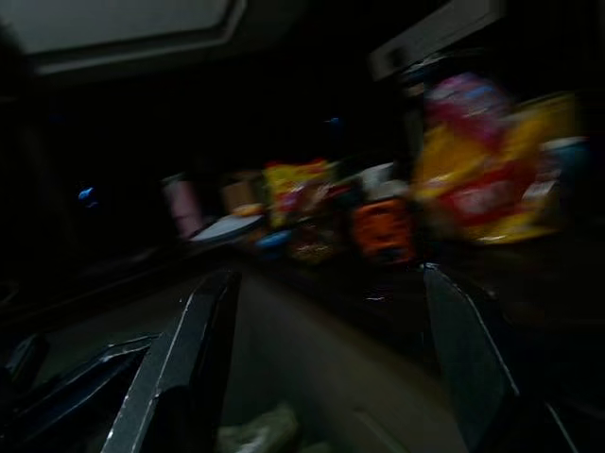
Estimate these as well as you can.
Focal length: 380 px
Point (183, 352) is at a depth of 3 inches.
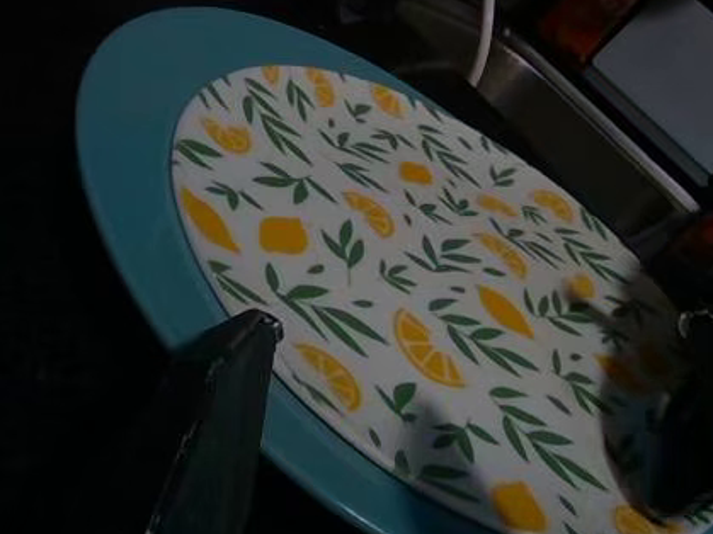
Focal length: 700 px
Point (473, 240) is at a depth of 9 inches.
